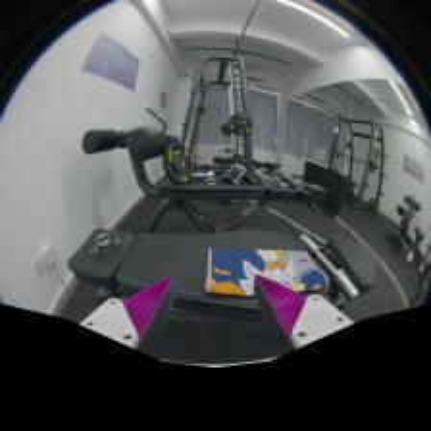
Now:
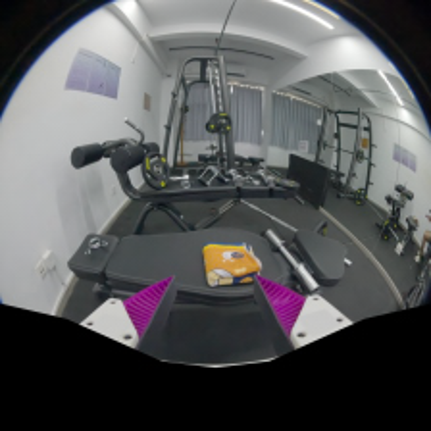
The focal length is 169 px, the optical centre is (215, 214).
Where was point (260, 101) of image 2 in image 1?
[276, 107]
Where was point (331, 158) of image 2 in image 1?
[343, 168]
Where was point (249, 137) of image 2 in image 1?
[263, 143]
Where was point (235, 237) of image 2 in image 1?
[274, 240]
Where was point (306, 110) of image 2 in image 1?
[321, 118]
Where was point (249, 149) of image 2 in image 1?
[263, 154]
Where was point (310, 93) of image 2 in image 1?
[324, 101]
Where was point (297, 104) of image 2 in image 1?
[311, 112]
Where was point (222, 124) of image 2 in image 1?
[242, 125]
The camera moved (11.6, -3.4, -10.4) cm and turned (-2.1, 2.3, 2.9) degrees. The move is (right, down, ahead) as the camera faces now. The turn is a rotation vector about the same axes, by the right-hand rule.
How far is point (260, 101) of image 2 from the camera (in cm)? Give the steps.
Same point in image 1: (276, 107)
Lens distortion: too large to triangulate
Estimated depth ~ 402.1 cm
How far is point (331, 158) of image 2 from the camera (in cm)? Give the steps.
Same point in image 1: (343, 168)
Lens distortion: too large to triangulate
Estimated depth ~ 443.2 cm
